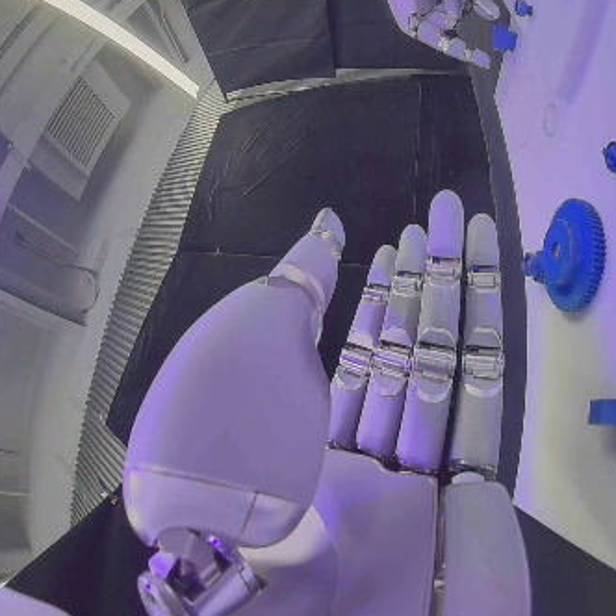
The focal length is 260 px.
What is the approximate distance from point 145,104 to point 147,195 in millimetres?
1147

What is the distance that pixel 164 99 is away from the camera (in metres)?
1.77

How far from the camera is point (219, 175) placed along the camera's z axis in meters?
1.10

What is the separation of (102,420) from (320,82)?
1774 mm

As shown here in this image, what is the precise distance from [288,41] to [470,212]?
101.9 centimetres

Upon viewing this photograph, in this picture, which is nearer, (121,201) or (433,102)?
(433,102)

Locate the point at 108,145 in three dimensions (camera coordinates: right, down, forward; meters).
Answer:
(-1.667, -1.088, 1.526)

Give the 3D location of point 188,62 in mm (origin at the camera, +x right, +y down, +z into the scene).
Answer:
(-1212, -2006, 1901)

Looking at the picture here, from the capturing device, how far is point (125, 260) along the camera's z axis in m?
1.26

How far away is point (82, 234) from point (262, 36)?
168.4 centimetres

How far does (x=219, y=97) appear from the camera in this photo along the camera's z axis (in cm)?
140.2

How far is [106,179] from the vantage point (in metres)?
1.54

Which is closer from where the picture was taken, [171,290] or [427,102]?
[427,102]

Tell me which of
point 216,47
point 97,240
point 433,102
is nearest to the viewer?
point 433,102

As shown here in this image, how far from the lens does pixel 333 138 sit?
0.90 meters

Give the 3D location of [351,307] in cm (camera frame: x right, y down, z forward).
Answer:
(12.3, -0.2, 69.9)

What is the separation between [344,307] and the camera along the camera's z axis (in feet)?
2.32

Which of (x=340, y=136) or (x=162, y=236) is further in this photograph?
(x=162, y=236)

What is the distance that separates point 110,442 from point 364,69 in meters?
1.94

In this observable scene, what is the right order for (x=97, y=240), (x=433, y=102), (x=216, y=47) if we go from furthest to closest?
(x=97, y=240)
(x=216, y=47)
(x=433, y=102)

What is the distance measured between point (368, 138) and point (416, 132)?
181mm

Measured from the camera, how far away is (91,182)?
144.9 cm

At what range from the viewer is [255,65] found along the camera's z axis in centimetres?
106.1
